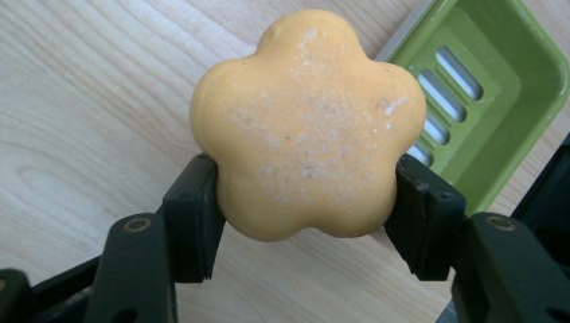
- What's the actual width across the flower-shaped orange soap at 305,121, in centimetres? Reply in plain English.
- The real width of the flower-shaped orange soap at 305,121 is roughly 6.0 centimetres.
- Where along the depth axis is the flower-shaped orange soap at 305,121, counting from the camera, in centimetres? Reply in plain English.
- The flower-shaped orange soap at 305,121 has a depth from the camera of 7.0 centimetres.
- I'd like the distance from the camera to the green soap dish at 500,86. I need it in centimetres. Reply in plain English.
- In this image, the depth of the green soap dish at 500,86 is roughly 18.0 centimetres.
